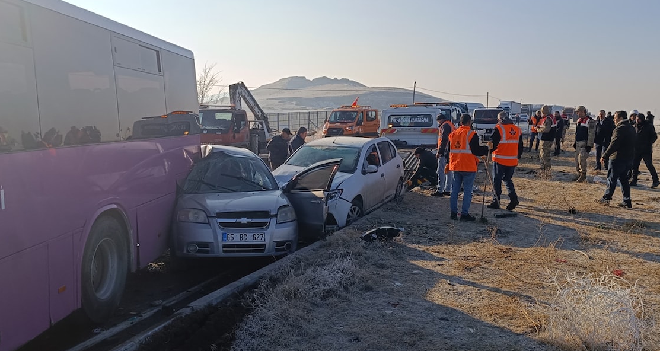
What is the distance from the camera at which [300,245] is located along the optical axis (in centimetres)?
813

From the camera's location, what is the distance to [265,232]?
261 inches

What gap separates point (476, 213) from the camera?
10.1 meters

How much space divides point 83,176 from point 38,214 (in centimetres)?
76

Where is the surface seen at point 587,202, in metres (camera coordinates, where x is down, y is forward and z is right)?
(0.61, 11.15, 5.85)

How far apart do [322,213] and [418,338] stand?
10.7 feet

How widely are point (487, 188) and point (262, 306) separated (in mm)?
9868

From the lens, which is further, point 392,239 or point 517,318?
point 392,239

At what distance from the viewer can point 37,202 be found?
3962 mm

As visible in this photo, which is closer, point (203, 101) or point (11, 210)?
point (11, 210)

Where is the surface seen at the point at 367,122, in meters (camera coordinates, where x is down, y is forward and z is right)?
(-2.74, 25.40, 1.93)

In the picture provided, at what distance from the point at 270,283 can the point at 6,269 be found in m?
2.77

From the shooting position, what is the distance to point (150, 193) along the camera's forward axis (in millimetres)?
6162

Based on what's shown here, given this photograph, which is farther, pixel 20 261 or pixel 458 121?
pixel 458 121

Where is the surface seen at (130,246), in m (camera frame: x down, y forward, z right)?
(0.81, 5.66, -2.26)

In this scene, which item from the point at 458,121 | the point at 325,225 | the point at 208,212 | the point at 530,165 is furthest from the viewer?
the point at 458,121

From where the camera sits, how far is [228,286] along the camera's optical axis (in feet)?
18.6

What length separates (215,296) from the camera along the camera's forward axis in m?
5.32

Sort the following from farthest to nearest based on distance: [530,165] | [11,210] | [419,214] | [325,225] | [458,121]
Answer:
[458,121]
[530,165]
[419,214]
[325,225]
[11,210]

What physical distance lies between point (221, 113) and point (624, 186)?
47.3 feet

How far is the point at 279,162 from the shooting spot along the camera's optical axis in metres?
11.9

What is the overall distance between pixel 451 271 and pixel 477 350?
218cm

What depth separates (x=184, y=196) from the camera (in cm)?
693
